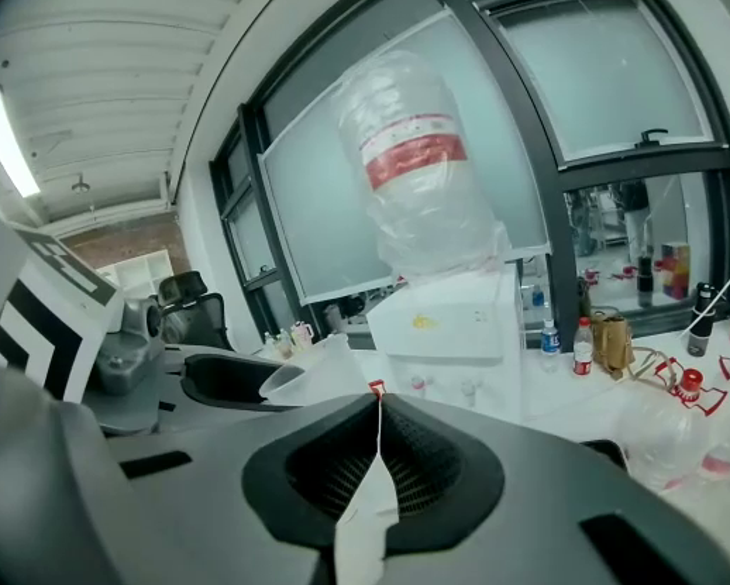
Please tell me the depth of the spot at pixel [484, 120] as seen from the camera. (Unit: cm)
64.6cm
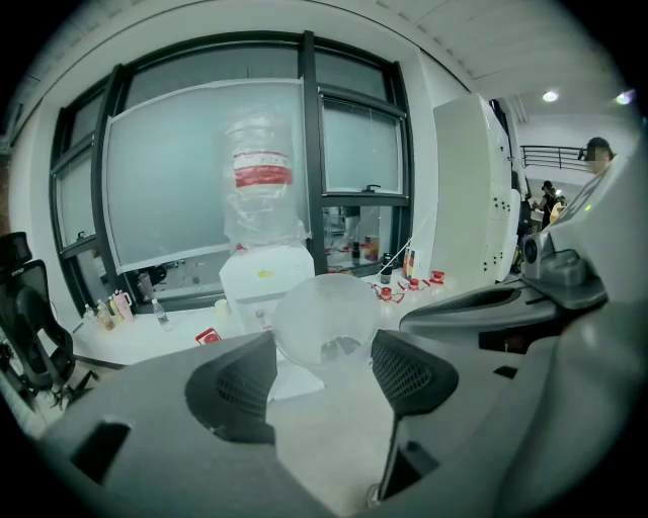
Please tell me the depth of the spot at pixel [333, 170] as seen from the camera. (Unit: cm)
103.2cm
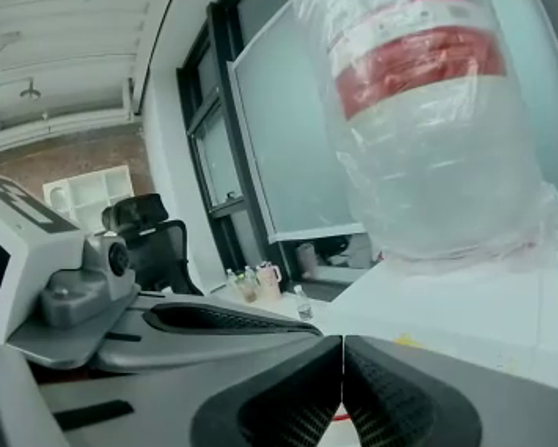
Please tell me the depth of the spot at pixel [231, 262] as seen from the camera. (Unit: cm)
248.9cm
